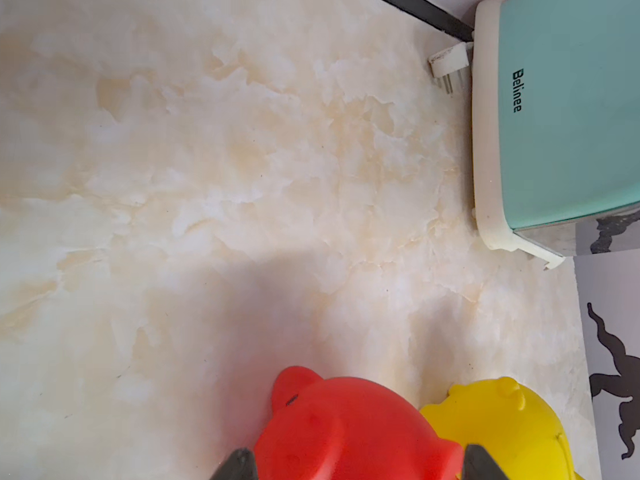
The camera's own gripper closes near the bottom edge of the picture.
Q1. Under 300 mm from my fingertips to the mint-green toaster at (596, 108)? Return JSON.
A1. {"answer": false}

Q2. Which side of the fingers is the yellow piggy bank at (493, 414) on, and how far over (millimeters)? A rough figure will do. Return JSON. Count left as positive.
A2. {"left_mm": -102}

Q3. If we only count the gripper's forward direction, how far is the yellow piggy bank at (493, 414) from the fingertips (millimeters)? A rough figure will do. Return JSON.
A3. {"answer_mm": 141}

